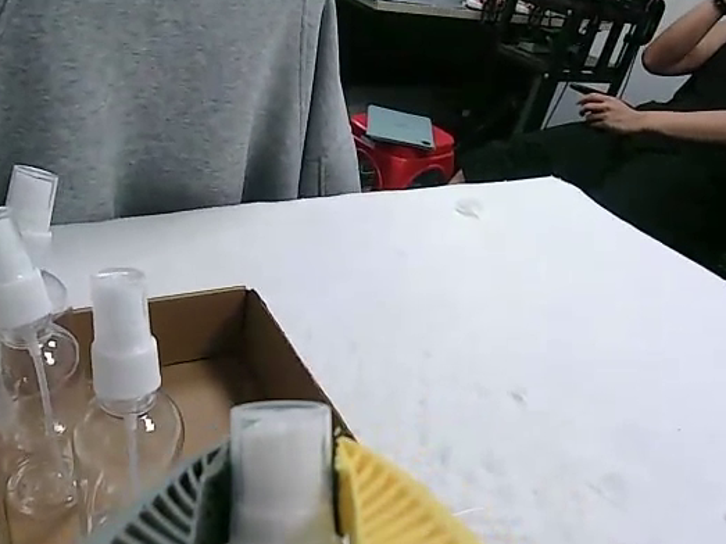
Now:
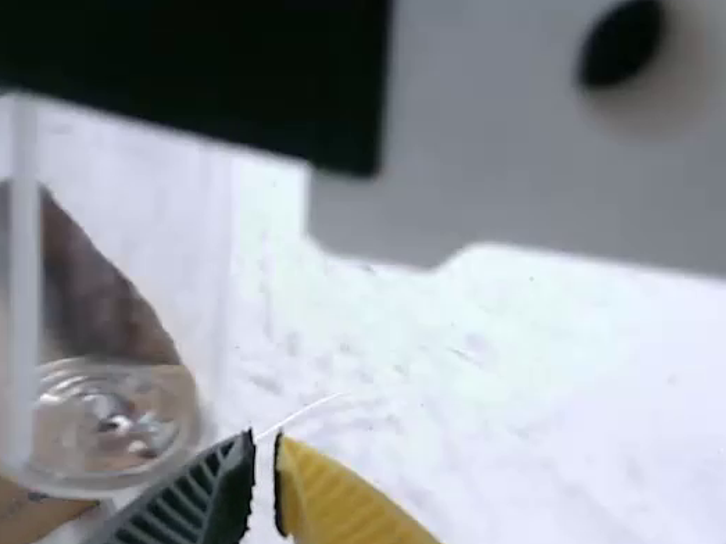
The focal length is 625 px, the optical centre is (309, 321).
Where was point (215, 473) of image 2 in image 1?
on the gripper
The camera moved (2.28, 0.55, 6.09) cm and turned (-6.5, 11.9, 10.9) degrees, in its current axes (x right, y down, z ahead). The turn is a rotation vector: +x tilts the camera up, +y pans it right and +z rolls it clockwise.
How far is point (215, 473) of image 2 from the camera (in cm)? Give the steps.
Same point in image 1: it moves with the camera, so can't triangulate
Estimated depth ≈ 11.6 cm
